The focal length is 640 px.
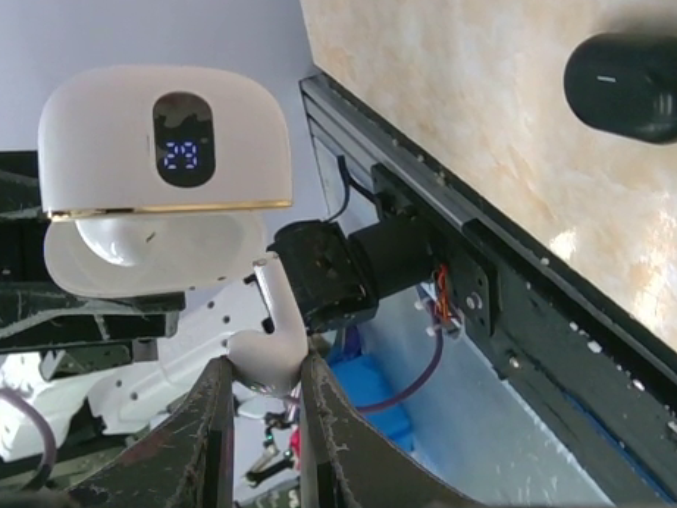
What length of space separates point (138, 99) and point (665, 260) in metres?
0.260

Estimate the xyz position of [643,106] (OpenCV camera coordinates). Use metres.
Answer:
(0.112, -0.054, 0.244)

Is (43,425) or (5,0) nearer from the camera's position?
(43,425)

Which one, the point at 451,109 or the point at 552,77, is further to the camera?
the point at 451,109

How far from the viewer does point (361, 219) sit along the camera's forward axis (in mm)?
739

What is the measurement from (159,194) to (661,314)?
27.4 cm

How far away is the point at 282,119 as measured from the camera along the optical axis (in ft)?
0.457

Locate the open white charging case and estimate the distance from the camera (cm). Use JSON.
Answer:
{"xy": [166, 157], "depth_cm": 12.6}

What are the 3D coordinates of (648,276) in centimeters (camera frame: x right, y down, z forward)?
(14.8, 1.1, 31.5)

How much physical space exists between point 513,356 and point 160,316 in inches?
12.83

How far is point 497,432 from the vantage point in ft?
1.901

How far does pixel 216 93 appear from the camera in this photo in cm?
13.0

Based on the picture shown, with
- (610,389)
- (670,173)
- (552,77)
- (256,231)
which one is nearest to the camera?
(256,231)

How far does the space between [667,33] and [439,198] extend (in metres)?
0.269

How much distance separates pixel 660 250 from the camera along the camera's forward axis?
302 millimetres

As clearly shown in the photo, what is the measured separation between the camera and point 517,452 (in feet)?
1.808

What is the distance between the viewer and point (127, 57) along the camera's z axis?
0.676m

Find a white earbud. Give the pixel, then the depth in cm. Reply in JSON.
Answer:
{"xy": [268, 357], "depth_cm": 13.6}

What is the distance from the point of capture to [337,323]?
514mm
